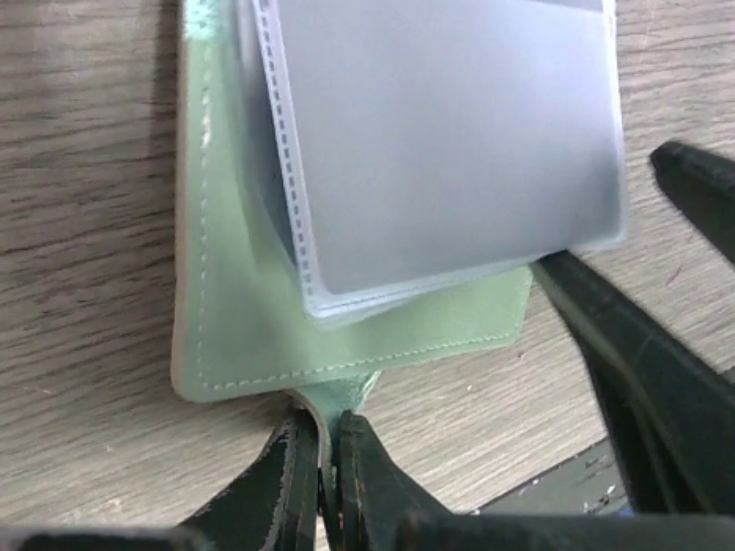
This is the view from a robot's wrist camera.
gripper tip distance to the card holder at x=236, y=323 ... 4.3 centimeters
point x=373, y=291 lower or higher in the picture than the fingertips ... higher
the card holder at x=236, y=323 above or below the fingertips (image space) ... above
